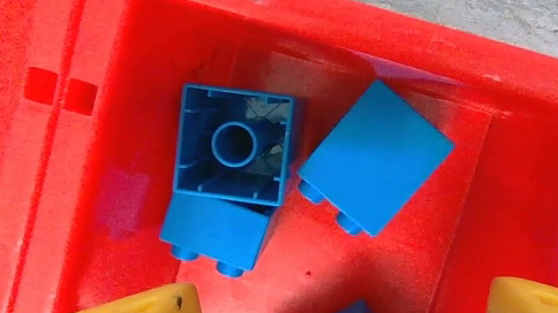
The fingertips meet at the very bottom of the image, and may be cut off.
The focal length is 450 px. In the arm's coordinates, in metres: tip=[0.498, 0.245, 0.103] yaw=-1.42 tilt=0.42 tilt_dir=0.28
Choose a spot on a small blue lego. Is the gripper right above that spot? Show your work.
Small blue lego: at (236, 132)
Going straight down, the gripper lands at: (352, 239)
Offset right in the picture: about -0.034 m
Offset up in the picture: about 0.035 m
Picture right, in the arm's axes = (cos(yaw), sin(yaw)) = (cos(-1.42), sin(-1.42)) = (0.150, -0.989)
Picture up, in the arm's axes = (-sin(yaw), cos(yaw)) = (0.989, 0.150)
Move = offset right * picture right + offset up * picture up = -0.034 * (0.150, -0.989) + 0.035 * (0.989, 0.150) = (0.030, 0.039) m
New position = tip + move = (0.498, 0.245) + (0.030, 0.039) = (0.528, 0.284) m
Distance to move = sqrt(0.030^2 + 0.039^2) = 0.049 m
Lined up (within 0.02 m)? 0.049 >= 0.02, so no
